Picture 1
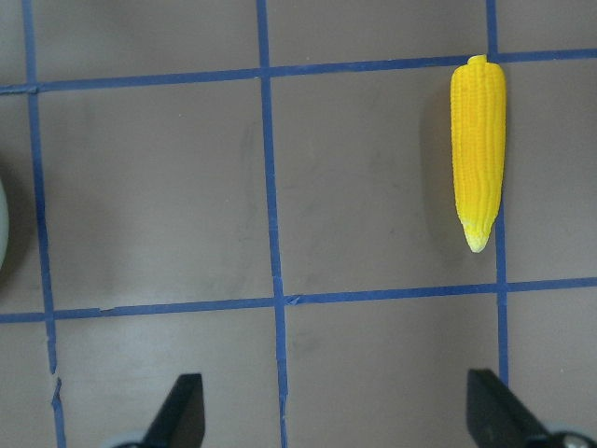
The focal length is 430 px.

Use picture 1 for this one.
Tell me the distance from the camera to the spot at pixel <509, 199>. about 17.8 in
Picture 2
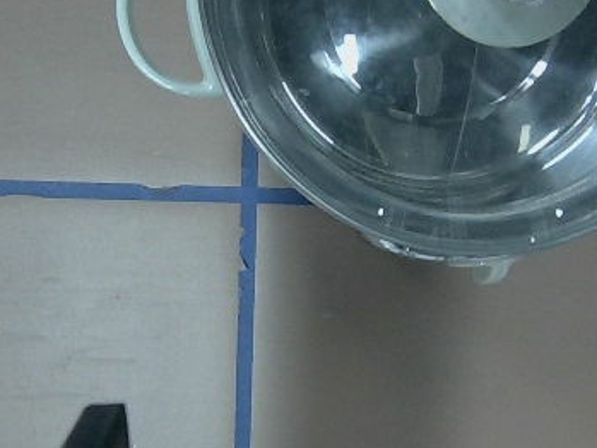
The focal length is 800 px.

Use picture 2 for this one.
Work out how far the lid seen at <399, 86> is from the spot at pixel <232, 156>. about 4.3 in
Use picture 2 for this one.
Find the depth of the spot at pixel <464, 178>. about 16.3 in
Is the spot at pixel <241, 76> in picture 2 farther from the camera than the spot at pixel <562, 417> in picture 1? no
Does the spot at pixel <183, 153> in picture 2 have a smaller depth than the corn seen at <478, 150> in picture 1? no
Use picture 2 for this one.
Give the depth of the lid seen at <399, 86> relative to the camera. about 17.1 in
